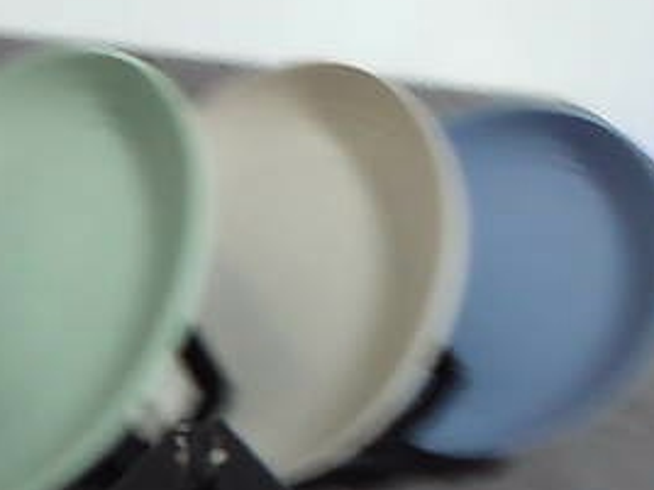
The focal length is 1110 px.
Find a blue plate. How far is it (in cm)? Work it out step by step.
Pixel: (579, 247)
Edges: (535, 445), (573, 110)
Apparent span = sqrt((573 - 535)^2 + (445 - 110)^2) = 337 px
Physical span ≈ 17.5 cm
Depth = focal length * physical span / apparent span = 1110 * 17.5 / 337 = 57.6 cm
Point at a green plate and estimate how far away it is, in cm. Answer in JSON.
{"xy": [25, 232], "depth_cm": 46.3}
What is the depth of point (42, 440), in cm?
40.3
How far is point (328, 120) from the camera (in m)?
0.508
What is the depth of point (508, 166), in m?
0.598
